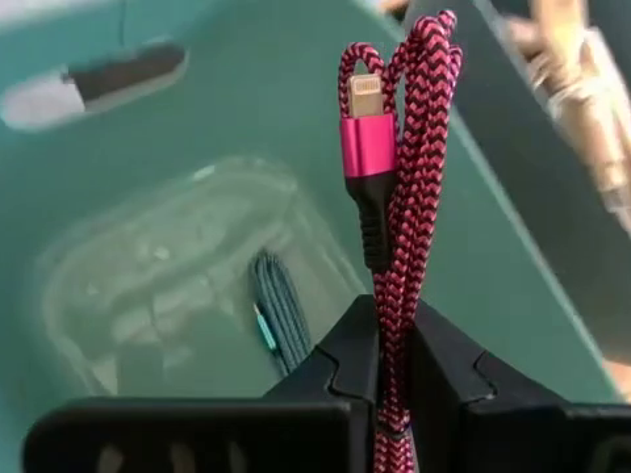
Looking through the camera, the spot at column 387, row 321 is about 9 cm away.
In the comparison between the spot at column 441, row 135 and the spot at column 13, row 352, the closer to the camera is the spot at column 441, row 135.
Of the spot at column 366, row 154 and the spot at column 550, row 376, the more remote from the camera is the spot at column 550, row 376.
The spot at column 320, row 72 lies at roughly 18 cm from the camera.
